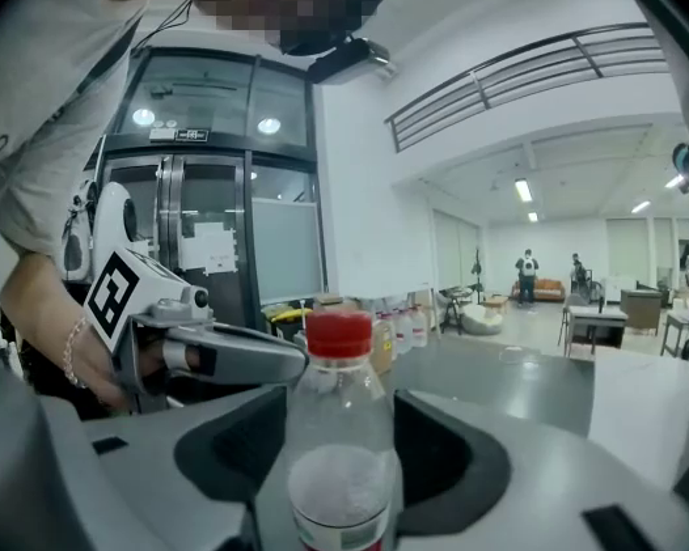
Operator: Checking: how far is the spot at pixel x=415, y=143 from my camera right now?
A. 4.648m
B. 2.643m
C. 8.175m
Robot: B
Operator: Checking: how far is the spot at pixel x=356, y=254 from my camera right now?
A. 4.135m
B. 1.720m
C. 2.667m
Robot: C
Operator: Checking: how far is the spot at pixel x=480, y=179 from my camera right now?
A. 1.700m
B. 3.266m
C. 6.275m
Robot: B
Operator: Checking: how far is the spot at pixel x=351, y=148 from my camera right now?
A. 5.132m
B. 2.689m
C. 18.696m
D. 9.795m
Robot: B
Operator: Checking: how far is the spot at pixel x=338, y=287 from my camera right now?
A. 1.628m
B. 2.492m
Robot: B
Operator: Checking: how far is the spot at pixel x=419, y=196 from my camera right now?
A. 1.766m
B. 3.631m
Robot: B
